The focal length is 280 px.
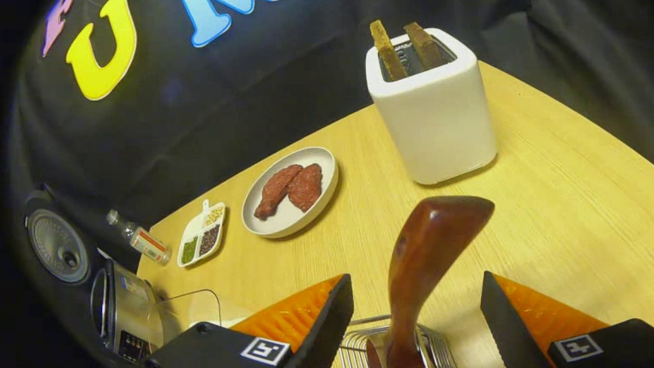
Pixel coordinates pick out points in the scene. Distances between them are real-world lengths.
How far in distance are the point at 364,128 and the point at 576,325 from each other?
532mm

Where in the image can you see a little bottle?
(139, 238)

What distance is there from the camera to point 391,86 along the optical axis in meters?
0.26

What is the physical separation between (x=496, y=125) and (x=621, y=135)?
0.53 meters

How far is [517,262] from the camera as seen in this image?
0.22 meters

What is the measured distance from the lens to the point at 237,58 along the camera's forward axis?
1.978 feet

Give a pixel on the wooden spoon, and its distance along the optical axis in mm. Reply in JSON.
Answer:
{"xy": [422, 280], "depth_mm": 95}

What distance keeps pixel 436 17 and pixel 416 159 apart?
1.818 feet

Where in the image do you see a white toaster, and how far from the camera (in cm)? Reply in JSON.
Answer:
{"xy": [435, 112], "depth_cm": 26.1}

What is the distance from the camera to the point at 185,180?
784 mm

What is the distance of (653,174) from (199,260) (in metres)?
0.79

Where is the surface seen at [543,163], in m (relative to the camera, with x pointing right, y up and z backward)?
(0.266, 0.026, -0.267)

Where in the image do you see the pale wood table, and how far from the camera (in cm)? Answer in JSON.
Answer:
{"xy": [593, 211], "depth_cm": 18.8}

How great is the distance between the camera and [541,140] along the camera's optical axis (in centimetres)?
28.8

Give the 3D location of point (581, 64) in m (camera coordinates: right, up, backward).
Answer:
(0.645, 0.366, -0.429)

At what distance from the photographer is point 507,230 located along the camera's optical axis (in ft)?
0.81

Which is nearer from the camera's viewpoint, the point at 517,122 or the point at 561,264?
the point at 561,264

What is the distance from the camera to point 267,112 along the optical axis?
700 millimetres

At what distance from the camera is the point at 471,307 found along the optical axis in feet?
0.71

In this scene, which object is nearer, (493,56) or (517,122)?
(517,122)

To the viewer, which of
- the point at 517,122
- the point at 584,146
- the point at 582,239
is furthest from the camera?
the point at 517,122
